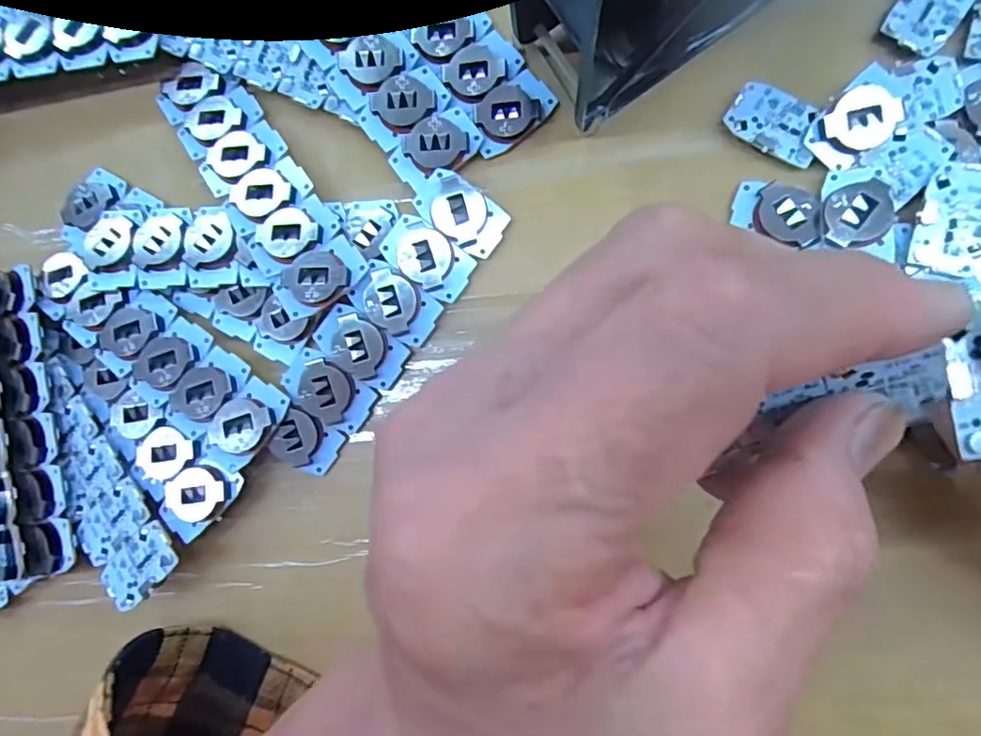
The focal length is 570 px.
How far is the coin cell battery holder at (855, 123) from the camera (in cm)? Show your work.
Edge pixels: (899, 83), (820, 162)
Physical span: about 3.2 cm
Span in the image = sqrt((899 - 820)^2 + (162 - 83)^2) = 112 px
Depth = focal length * physical span / span in the image = 570 * 3.2 / 112 = 16.3 cm
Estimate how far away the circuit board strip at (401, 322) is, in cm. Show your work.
Edge pixels: (467, 182), (269, 449)
Physical span: about 10.8 cm
Span in the image = sqrt((467 - 269)^2 + (449 - 182)^2) = 332 px
Depth = focal length * physical span / span in the image = 570 * 10.8 / 332 = 18.5 cm
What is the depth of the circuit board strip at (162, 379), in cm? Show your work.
Edge pixels: (68, 310), (253, 458)
Physical span: about 7.9 cm
Span in the image = sqrt((253 - 68)^2 + (458 - 310)^2) = 237 px
Depth = focal length * physical span / span in the image = 570 * 7.9 / 237 = 19.0 cm
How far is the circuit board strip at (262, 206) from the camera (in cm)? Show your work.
Edge pixels: (178, 71), (334, 301)
Physical span: about 9.3 cm
Span in the image = sqrt((334 - 178)^2 + (301 - 71)^2) = 278 px
Depth = focal length * physical span / span in the image = 570 * 9.3 / 278 = 19.1 cm
